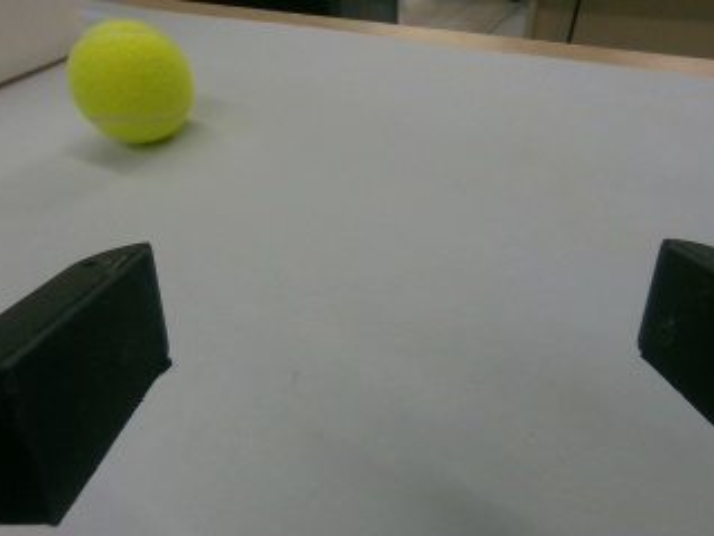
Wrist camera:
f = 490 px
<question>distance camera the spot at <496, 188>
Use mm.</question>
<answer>243 millimetres</answer>
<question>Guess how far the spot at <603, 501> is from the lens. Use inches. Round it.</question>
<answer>5 inches</answer>
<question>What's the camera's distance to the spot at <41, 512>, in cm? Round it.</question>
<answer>6 centimetres</answer>
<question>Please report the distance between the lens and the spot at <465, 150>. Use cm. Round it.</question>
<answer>27 centimetres</answer>
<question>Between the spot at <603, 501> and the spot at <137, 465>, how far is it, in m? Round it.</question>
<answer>0.14 metres</answer>
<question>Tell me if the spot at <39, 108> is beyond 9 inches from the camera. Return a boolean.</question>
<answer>True</answer>
